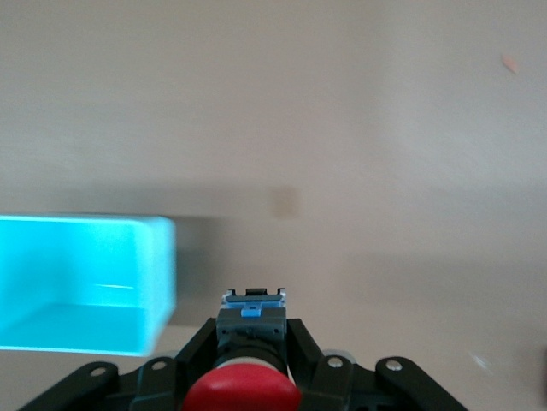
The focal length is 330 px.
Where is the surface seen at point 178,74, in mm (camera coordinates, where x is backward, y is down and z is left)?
(-298, -122, 88)

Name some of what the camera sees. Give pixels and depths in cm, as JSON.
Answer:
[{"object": "blue box", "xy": [81, 282], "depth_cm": 32.8}, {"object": "red button", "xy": [244, 390], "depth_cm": 9.9}]

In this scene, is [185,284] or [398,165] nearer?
[398,165]

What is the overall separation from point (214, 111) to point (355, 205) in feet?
0.508

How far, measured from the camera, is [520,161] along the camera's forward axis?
0.292 meters

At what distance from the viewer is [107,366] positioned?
0.363 feet

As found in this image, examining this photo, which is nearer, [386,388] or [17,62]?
[386,388]

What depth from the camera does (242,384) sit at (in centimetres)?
9.9

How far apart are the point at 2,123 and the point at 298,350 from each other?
35.3 centimetres

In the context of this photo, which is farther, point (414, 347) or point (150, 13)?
point (414, 347)

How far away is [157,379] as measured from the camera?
101 mm

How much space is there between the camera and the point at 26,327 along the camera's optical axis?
0.289 metres

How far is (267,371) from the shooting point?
0.340ft

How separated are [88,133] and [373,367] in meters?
0.315

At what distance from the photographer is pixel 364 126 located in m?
0.295

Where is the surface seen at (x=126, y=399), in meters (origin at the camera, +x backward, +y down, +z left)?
(-0.104, 0.060, 0.047)

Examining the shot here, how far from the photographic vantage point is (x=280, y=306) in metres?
0.146

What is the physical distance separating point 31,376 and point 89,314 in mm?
113
